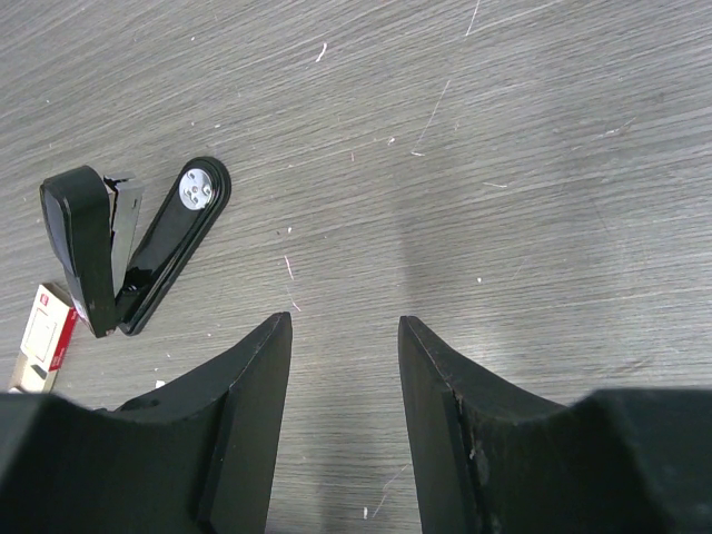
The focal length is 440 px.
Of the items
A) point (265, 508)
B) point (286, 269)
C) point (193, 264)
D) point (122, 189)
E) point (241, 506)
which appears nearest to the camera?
point (241, 506)

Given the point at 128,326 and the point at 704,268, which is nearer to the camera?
the point at 704,268

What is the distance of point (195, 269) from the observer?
32.1 centimetres

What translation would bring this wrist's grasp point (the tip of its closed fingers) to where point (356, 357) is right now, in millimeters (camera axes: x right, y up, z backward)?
(6, -37, -131)

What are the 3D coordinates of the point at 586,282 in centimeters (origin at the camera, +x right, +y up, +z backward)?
(12.4, -0.5, -22.8)

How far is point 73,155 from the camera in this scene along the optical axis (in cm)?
35.6

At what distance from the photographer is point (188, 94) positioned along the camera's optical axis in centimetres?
30.9

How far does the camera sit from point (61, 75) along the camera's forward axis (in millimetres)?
353

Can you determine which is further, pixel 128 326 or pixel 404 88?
pixel 128 326

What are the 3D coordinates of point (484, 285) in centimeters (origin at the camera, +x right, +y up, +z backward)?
(7.6, -0.8, -24.7)

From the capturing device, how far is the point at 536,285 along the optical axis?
0.237 meters

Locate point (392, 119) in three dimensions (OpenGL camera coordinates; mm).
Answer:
(25, 90, -258)

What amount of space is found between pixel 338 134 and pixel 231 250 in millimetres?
110

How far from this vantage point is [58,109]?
1.174 ft

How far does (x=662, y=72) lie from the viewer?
0.681ft

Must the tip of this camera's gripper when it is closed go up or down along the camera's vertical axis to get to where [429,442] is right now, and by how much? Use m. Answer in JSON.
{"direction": "down", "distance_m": 0.018}

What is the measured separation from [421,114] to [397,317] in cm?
12.1

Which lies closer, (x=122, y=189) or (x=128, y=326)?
(x=122, y=189)

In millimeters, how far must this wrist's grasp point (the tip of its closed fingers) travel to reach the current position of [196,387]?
71

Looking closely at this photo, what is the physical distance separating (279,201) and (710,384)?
25.8cm

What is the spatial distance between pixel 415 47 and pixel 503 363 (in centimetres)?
18.7

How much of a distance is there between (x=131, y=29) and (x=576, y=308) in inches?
14.12

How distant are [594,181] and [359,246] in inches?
5.24

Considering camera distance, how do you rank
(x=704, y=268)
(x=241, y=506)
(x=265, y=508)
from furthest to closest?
1. (x=704, y=268)
2. (x=265, y=508)
3. (x=241, y=506)

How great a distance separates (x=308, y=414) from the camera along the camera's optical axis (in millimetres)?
298

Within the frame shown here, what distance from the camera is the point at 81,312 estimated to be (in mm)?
300

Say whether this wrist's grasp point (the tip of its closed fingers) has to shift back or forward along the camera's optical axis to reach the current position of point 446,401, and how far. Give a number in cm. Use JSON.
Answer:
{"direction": "back", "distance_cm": 7.3}
